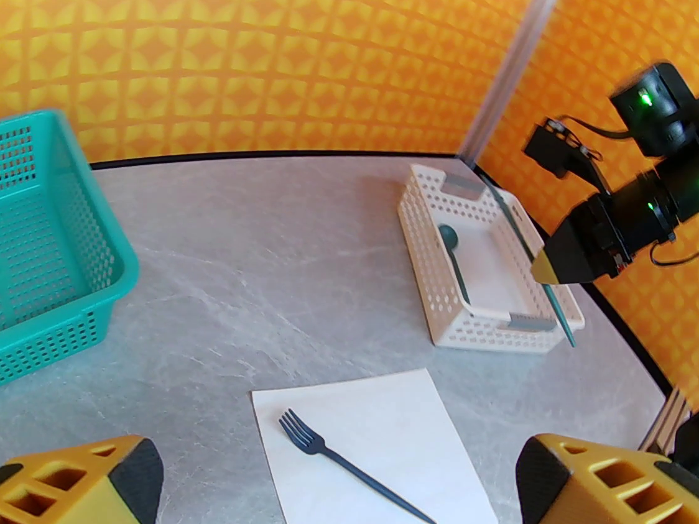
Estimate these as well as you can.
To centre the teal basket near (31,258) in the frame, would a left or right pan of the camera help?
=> left
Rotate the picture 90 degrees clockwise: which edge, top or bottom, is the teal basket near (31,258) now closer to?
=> top
